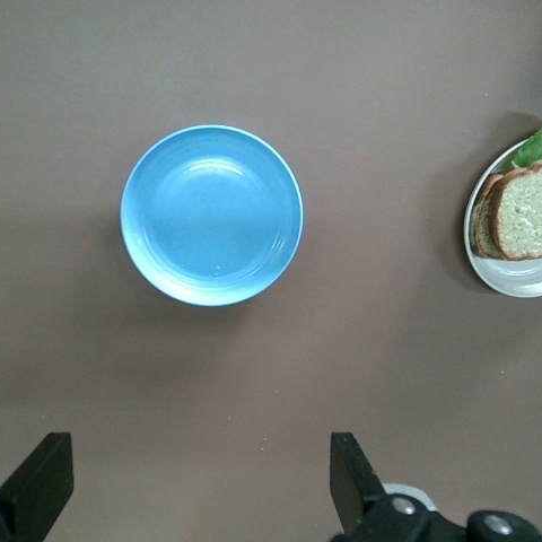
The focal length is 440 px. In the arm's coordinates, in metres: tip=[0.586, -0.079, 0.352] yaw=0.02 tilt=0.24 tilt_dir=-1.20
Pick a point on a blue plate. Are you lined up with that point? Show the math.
Blue plate: pixel (212, 202)
Where the gripper would land: (194, 234)
Error right in the picture ≈ 0.022 m
Error up in the picture ≈ 0.036 m
Picture right, in the arm's axes = (cos(yaw), sin(yaw)) = (cos(0.02), sin(0.02)) = (1.000, 0.020)
Picture up, in the arm's axes = (-sin(yaw), cos(yaw)) = (-0.020, 1.000)
Move = error right · picture right + error up · picture up = 0.022 · (1.000, 0.020) + 0.036 · (-0.020, 1.000) = (0.021, 0.036) m
Target = tip + move = (0.586, -0.079) + (0.021, 0.036) = (0.607, -0.043) m
Distance to move = √(0.021² + 0.036²) = 0.042 m
Lined up (within 0.02 m)? 0.042 ≥ 0.02, so no
